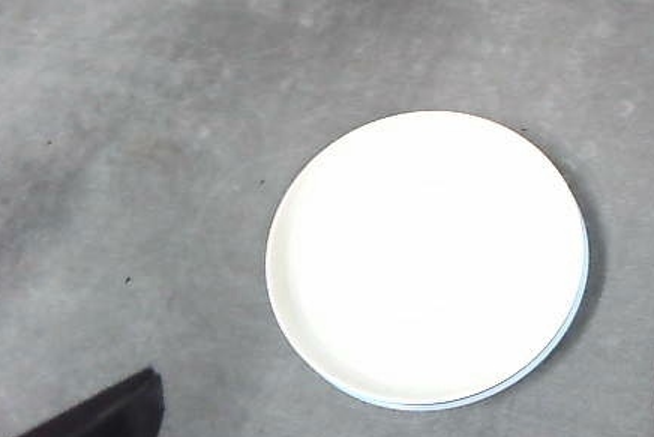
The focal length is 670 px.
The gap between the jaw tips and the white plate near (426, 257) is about 13.0 inches.
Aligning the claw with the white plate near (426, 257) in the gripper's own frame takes 0.4 inches to the right and 4.4 inches down.
